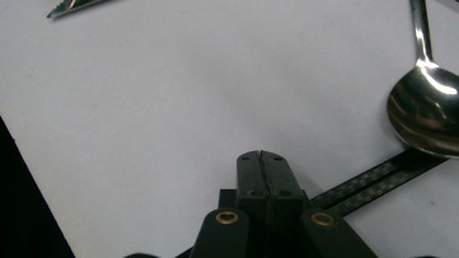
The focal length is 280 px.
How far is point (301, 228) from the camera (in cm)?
6.9
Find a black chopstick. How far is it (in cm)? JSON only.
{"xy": [375, 182], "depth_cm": 10.4}
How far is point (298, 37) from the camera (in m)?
0.131
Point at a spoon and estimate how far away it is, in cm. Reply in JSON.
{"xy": [441, 117], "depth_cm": 9.8}
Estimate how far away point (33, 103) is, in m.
0.142
